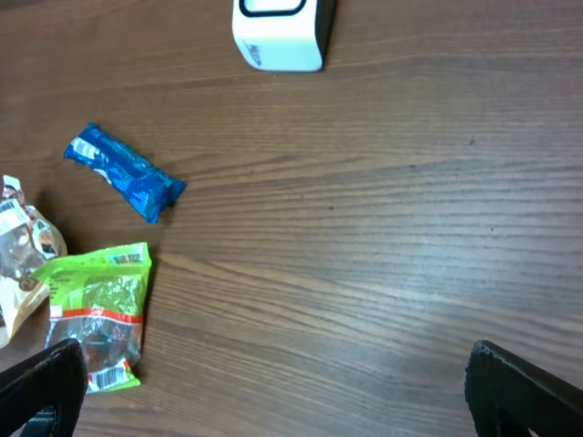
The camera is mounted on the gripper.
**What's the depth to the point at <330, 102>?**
405 millimeters

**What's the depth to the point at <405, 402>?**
330 millimeters

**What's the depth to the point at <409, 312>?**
342 millimeters

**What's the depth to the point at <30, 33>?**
616 millimeters

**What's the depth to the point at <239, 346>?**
390 millimeters

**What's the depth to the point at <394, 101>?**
382 millimeters

